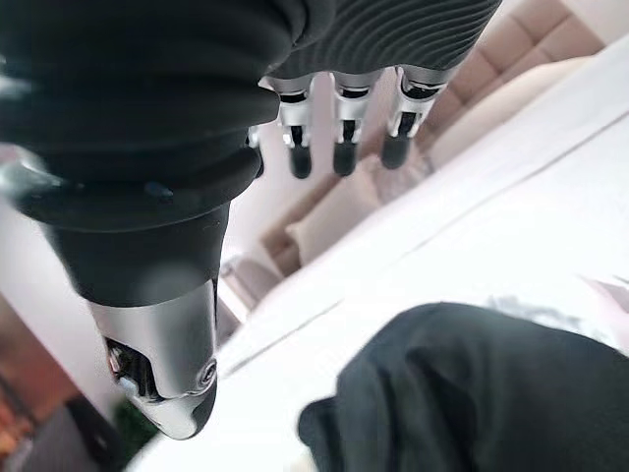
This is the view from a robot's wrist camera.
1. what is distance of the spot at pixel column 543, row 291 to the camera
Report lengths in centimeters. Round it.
Approx. 28 cm.
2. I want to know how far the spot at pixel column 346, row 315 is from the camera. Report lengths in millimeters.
Approx. 575 mm.
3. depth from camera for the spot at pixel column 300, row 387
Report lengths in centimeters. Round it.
Approx. 46 cm.
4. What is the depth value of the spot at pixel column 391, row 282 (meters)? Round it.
Approx. 0.56 m.
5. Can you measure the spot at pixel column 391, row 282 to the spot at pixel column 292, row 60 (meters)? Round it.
Approx. 0.52 m.
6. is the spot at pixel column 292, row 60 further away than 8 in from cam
No.
